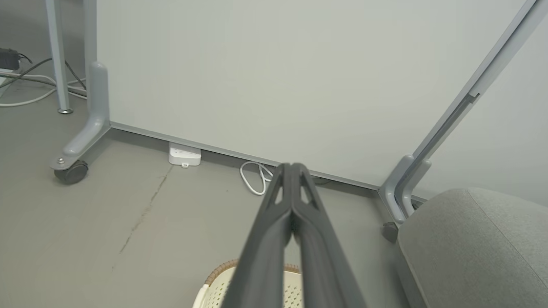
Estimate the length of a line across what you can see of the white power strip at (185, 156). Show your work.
True span ≈ 9.5 cm
Endpoints: (168, 152), (200, 160)
Span in the image = √((200 - 168)² + (160 - 152)²) = 33 px
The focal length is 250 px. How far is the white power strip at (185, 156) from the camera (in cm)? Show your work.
Distance from the camera = focal length · true span / span in the image = 250 · 9.5 / 33 = 72.0 cm
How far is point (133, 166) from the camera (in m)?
0.701
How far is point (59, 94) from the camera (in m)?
0.734
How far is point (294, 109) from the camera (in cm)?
72.6
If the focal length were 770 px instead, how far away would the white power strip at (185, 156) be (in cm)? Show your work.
Distance from the camera = focal length · true span / span in the image = 770 · 9.5 / 33 = 221.7 cm
